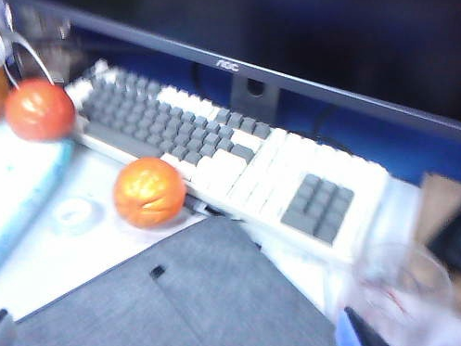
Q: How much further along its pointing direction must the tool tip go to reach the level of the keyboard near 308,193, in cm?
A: roughly 31.6 cm
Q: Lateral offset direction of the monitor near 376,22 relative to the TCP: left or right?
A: right
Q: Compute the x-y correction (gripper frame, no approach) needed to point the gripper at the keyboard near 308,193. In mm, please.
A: right 105 mm; down 204 mm
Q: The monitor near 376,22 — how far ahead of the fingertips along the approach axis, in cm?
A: roughly 27.9 cm
